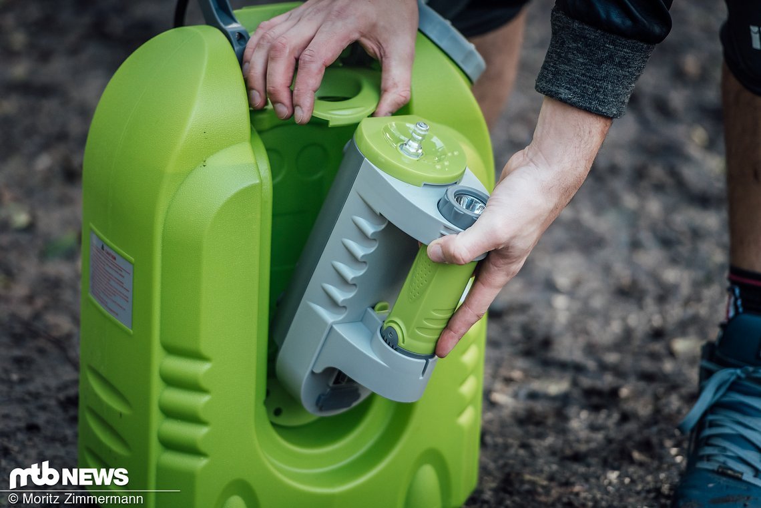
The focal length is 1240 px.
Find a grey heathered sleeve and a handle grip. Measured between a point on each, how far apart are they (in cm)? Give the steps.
Grey heathered sleeve: at (591, 67), depth: about 101.5 cm
Handle grip: at (425, 305), depth: about 103.2 cm
Gap in the image plane: about 23.7 cm
Depth gap = 103.2 - 101.5 = 1.7 cm
Total distance = sqrt(gap in the image plane^2 + depth gap^2) = sqrt(23.7^2 + 1.7^2) = 23.8 cm
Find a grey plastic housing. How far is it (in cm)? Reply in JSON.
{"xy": [354, 288], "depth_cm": 108.1}
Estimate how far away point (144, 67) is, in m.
1.085
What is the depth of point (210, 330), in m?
1.043
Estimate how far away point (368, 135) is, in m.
1.052
